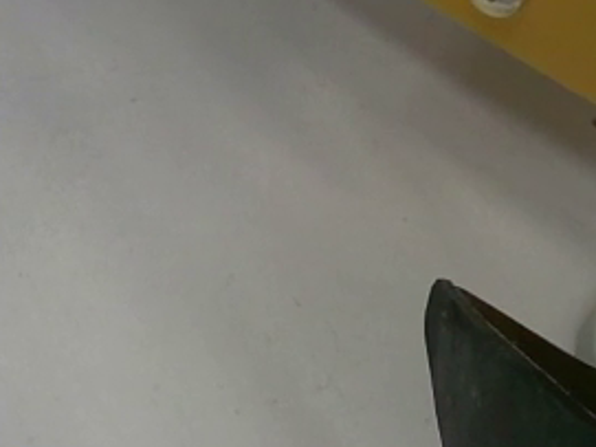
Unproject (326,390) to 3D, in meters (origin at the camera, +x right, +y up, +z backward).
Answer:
(0.012, -0.073, -0.382)

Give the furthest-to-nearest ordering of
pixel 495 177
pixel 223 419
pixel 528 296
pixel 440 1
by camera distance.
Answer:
pixel 495 177, pixel 528 296, pixel 223 419, pixel 440 1

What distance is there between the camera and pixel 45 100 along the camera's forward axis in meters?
0.452

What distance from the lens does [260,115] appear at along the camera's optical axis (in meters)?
0.448

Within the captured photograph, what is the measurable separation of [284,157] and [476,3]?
147mm

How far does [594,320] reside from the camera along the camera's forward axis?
37.5 centimetres

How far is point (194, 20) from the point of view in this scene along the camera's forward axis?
47.6cm

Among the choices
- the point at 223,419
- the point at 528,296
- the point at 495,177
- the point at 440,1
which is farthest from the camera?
the point at 495,177

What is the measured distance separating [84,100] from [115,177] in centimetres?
5.2

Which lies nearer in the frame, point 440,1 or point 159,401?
point 440,1

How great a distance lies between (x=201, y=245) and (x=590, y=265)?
0.182 metres

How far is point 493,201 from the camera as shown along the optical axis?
42.6 centimetres

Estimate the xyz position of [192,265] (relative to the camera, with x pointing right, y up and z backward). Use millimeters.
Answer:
(-51, -20, -409)

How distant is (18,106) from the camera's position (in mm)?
450

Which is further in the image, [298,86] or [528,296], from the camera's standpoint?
[298,86]

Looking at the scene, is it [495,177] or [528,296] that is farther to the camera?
[495,177]

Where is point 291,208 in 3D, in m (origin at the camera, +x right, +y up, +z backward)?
(-0.004, 0.008, -0.424)

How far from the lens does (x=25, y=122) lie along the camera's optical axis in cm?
44.6

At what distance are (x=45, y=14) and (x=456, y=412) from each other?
410 mm

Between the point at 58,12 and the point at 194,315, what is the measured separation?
0.203 metres

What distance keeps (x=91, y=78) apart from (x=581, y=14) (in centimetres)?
26.0

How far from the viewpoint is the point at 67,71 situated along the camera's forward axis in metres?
0.460

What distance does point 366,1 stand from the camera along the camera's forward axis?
483mm
